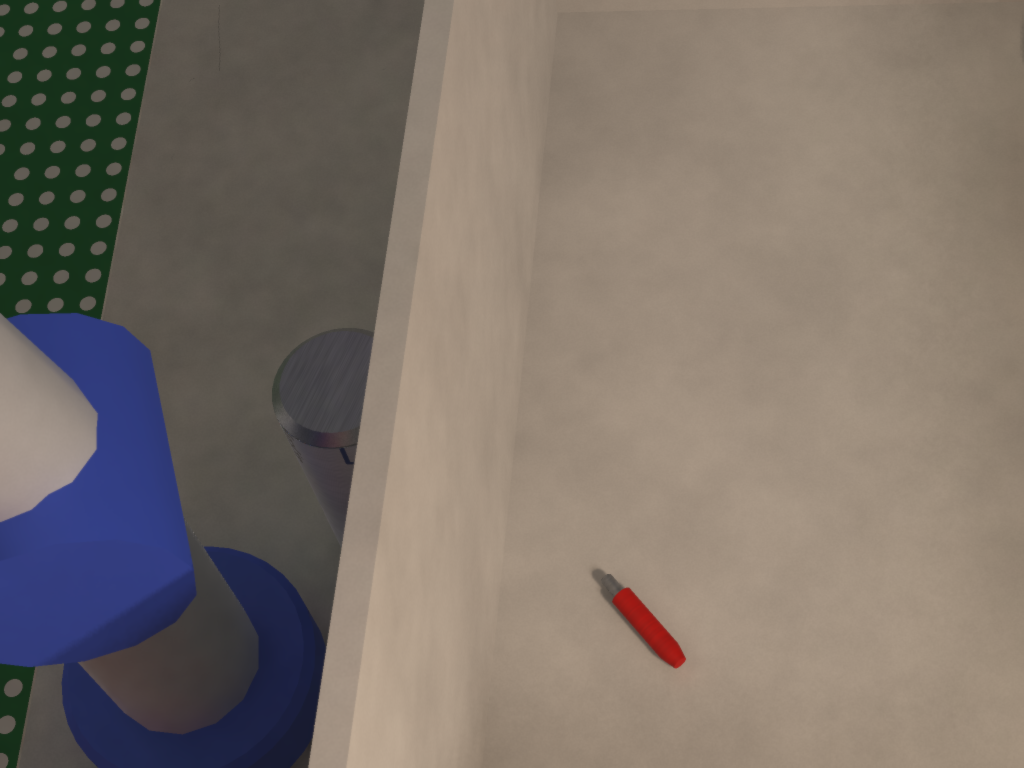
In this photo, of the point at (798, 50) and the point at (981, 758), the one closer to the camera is the point at (981, 758).
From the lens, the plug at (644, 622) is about 722 mm away.
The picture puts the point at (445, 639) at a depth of 630 mm.
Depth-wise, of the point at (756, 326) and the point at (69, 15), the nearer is the point at (756, 326).
